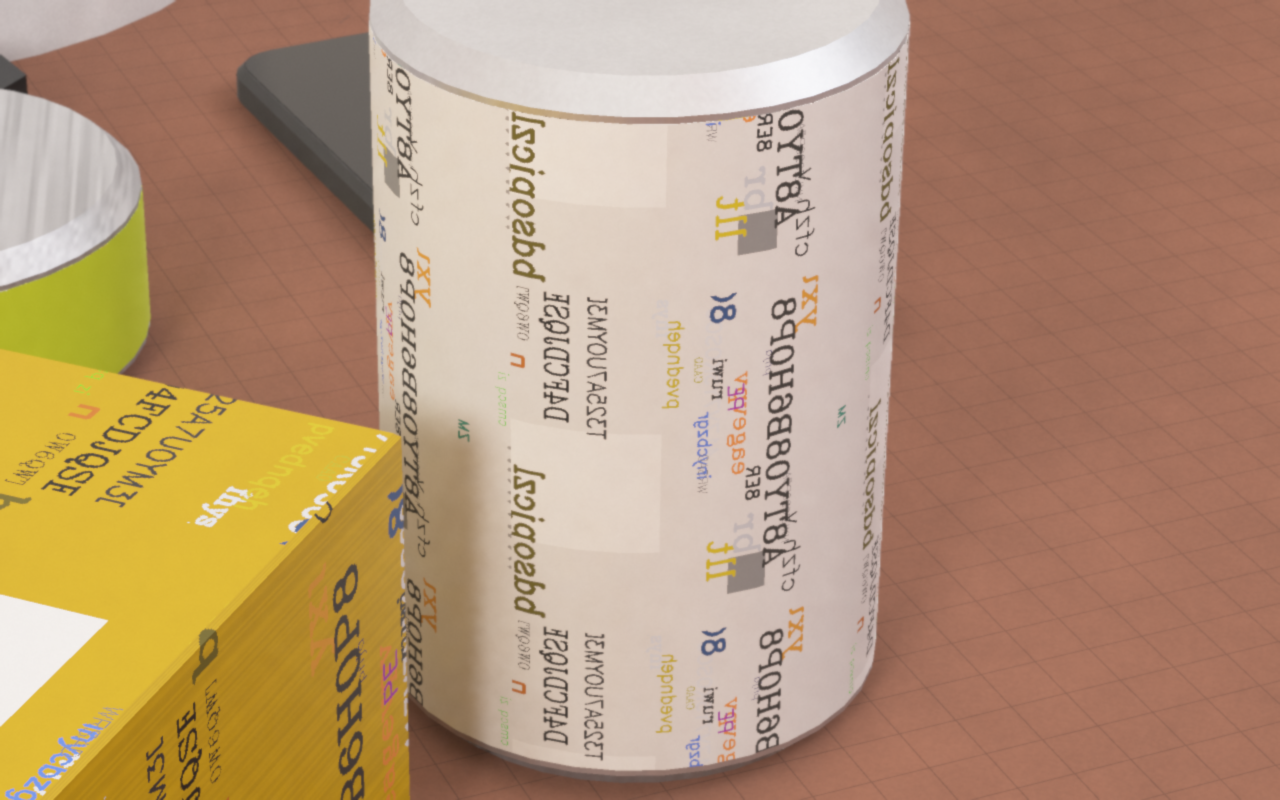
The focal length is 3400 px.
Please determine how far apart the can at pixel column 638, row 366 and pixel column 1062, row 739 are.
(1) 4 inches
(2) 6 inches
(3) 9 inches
1
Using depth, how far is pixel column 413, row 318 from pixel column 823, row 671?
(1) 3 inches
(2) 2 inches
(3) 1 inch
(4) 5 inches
1
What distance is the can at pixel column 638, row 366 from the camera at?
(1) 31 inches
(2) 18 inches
2
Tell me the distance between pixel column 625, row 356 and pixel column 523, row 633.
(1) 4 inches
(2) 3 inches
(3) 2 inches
3
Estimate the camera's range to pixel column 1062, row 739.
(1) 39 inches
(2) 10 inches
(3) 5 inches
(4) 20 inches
4
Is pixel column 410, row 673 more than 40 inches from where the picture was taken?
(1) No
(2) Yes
1
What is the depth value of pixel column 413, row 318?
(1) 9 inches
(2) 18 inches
2
